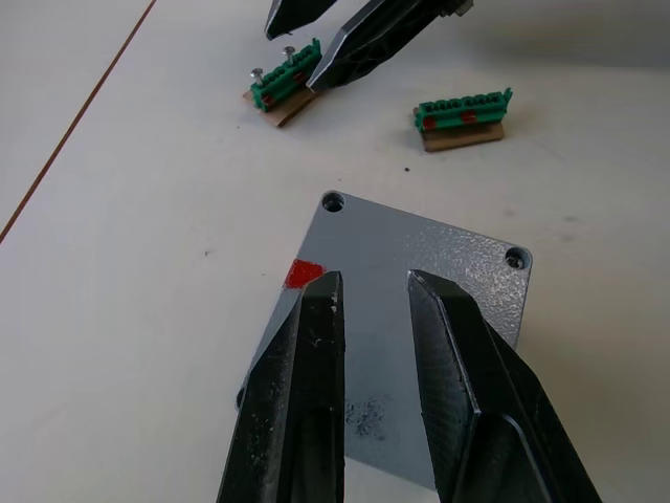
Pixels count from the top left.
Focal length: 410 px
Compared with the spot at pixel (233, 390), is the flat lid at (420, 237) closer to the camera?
Yes
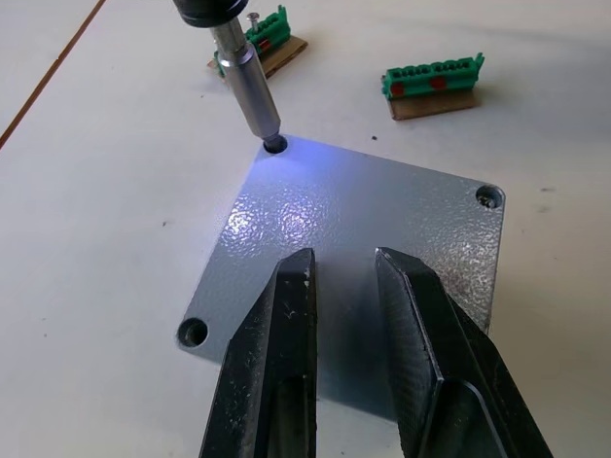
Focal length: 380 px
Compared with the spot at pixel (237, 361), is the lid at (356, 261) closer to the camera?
No
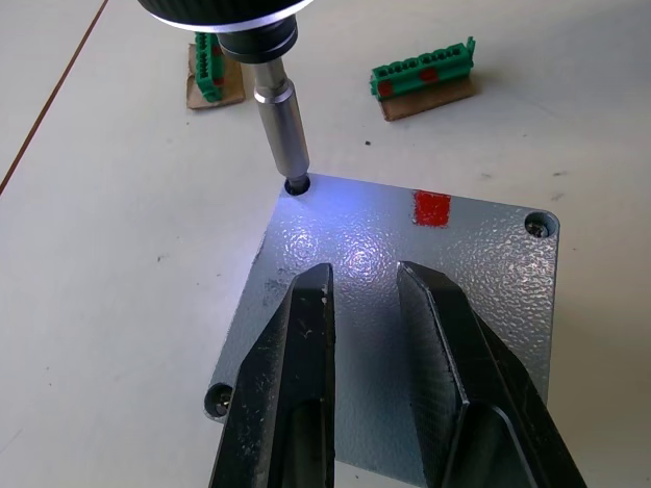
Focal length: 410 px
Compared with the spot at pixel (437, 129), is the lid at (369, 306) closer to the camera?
Yes
